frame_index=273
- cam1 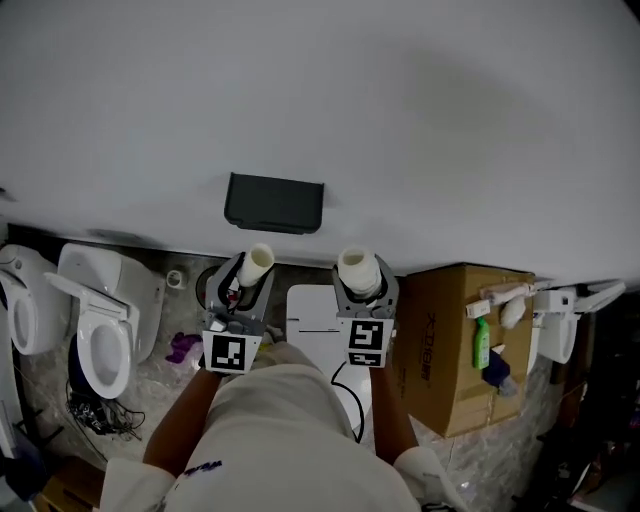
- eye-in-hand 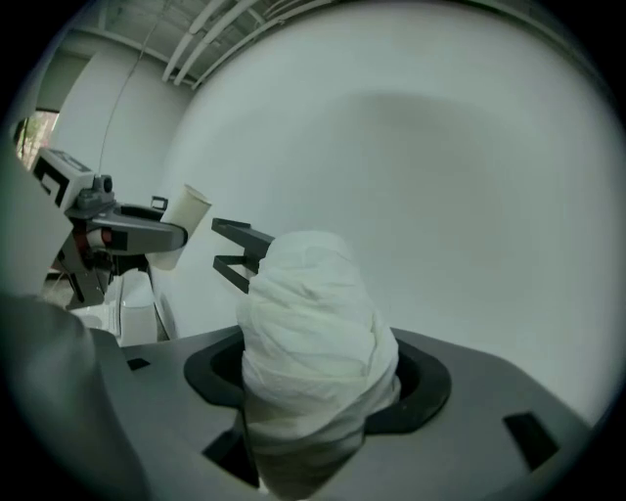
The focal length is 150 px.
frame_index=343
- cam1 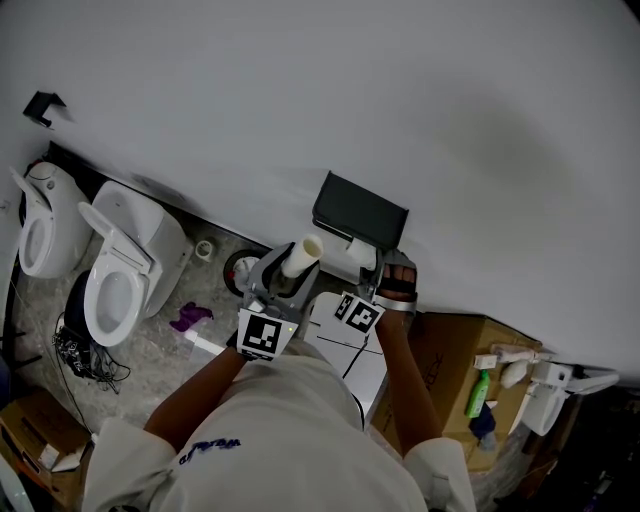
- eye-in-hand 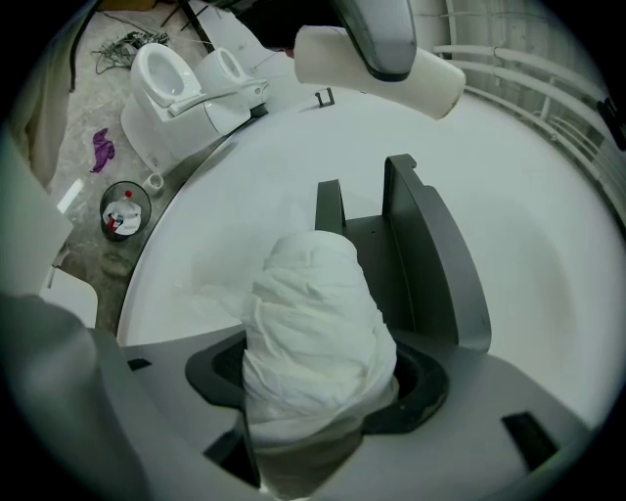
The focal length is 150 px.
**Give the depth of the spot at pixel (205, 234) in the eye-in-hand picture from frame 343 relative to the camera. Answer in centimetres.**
The depth is 31.7 cm.

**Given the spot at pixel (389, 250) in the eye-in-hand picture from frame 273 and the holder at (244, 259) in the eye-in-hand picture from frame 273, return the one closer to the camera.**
It looks like the spot at pixel (389, 250) in the eye-in-hand picture from frame 273 is nearer.

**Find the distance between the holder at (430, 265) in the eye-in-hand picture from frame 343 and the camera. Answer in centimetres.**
Roughly 8.5 cm from the viewpoint.

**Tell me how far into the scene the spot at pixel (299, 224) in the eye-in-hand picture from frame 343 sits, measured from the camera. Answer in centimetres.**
I'd estimate 23.4 cm.

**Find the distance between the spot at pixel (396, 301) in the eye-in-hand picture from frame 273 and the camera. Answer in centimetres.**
17.6 cm, roughly.

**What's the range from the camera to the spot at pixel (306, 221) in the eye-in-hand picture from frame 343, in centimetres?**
23.3 cm or so.

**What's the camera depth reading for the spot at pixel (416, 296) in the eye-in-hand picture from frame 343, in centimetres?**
12.0 cm from the camera.

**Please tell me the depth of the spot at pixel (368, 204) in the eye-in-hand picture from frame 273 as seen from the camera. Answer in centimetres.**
About 19.2 cm from the camera.

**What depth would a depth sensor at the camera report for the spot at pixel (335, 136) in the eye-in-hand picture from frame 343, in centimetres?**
It's roughly 38.1 cm from the lens.

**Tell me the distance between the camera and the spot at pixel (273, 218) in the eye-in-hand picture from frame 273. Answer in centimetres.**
The spot at pixel (273, 218) in the eye-in-hand picture from frame 273 sits about 27.2 cm away.

